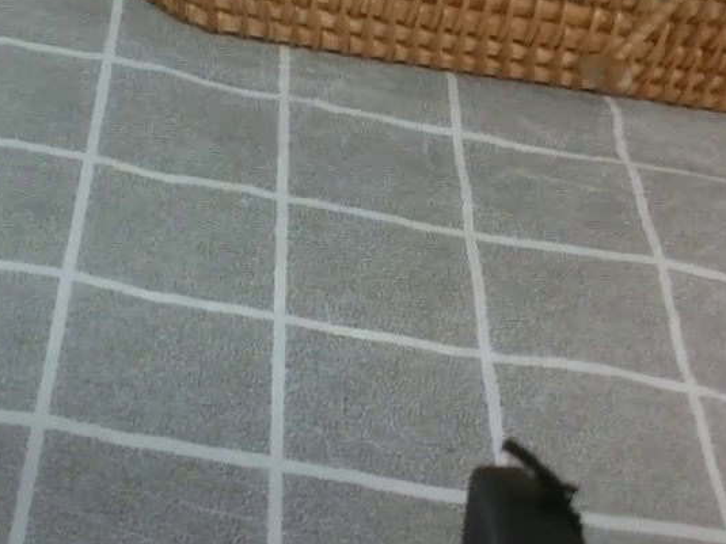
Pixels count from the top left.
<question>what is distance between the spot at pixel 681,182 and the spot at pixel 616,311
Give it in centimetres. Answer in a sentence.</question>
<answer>Taking depth into account, the spot at pixel 681,182 and the spot at pixel 616,311 are 6.1 cm apart.</answer>
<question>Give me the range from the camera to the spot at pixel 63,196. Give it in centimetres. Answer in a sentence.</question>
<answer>From the lens, the spot at pixel 63,196 is about 27.4 cm away.</answer>
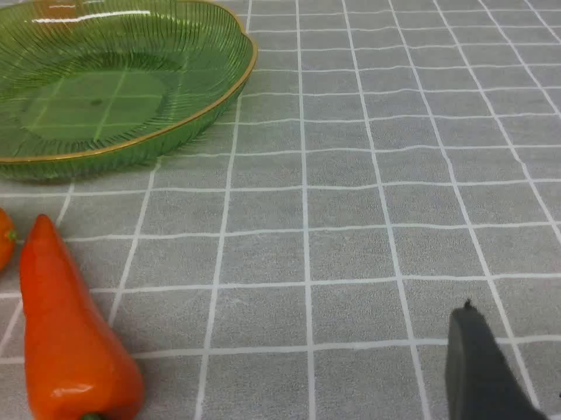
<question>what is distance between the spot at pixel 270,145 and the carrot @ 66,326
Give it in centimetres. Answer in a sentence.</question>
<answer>Taking depth into account, the spot at pixel 270,145 and the carrot @ 66,326 are 19.4 cm apart.</answer>
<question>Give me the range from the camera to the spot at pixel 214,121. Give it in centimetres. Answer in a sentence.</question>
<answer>From the lens, the spot at pixel 214,121 is about 37.4 cm away.</answer>
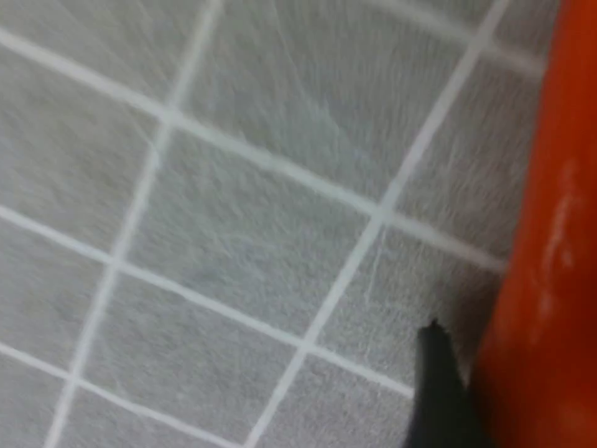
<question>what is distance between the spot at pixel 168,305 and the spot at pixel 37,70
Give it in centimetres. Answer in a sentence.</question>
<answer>Taking depth into account, the spot at pixel 168,305 and the spot at pixel 37,70 are 5.8 cm apart.</answer>
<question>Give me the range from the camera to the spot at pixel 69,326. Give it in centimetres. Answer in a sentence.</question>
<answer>From the lens, the spot at pixel 69,326 is about 14.3 cm away.</answer>
